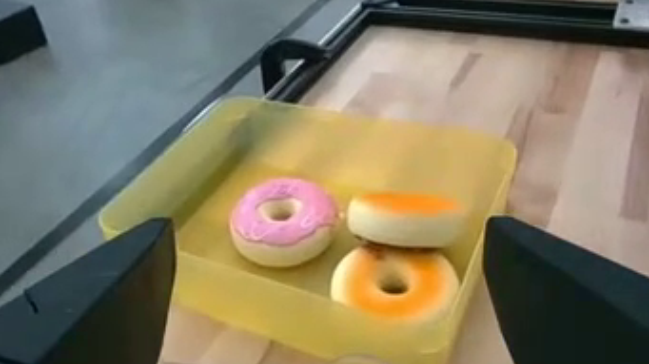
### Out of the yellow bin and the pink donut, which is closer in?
the pink donut

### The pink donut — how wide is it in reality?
approx. 7.9 cm

